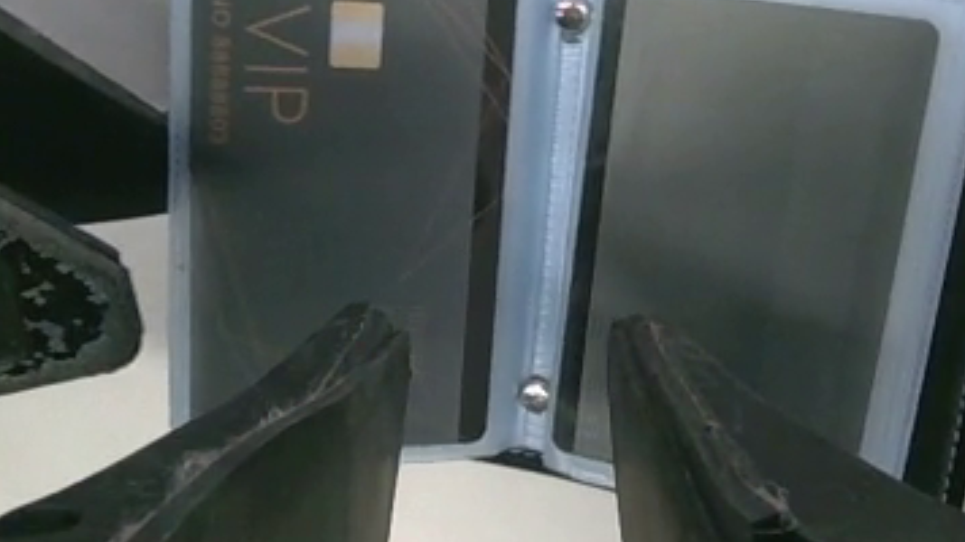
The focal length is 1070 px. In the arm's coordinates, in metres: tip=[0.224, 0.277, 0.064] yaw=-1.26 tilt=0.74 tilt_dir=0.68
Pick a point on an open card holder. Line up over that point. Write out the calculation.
Open card holder: pixel (570, 215)
Where the gripper would land: (583, 266)
Offset right in the picture ≈ -0.003 m
Offset up in the picture ≈ 0.009 m
Picture right, in the arm's axes = (cos(yaw), sin(yaw)) = (cos(-1.26), sin(-1.26)) = (0.306, -0.952)
Picture up, in the arm's axes = (-sin(yaw), cos(yaw)) = (0.952, 0.306)
Move = offset right * picture right + offset up * picture up = -0.003 * (0.306, -0.952) + 0.009 * (0.952, 0.306) = (0.008, 0.006) m
Target = tip + move = (0.224, 0.277) + (0.008, 0.006) = (0.232, 0.283) m
Length of the move = sqrt(0.008^2 + 0.006^2) = 0.010 m
Lined up before moving (within 0.02 m)? 0.010 < 0.02, so yes
